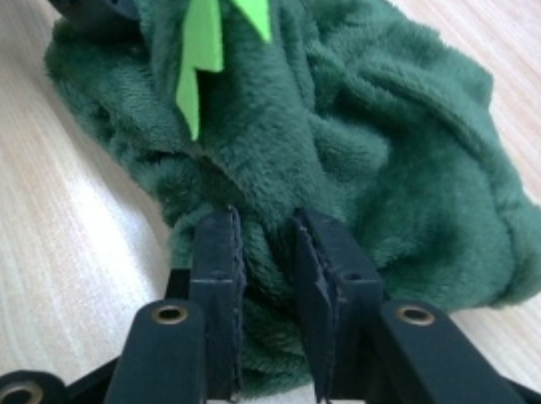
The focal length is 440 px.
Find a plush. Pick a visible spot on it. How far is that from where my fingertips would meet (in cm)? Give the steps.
Where the fingertips would meet: pixel (261, 251), depth ≈ 11.2 cm
Plush: pixel (347, 133), depth ≈ 12.1 cm
Forward = object depth − fingertip depth = 12.1 − 11.2 = 0.9 cm
Right of the fingertips ≈ 2.5 cm
Down from the fingertips ≈ -3.2 cm
Total distance = √(forward² + right² + down²) = √(0.9² + 2.5² + (-3.2)²) = 4.2 cm
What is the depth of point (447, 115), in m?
0.111
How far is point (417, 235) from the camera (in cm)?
11.2
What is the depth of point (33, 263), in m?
0.135
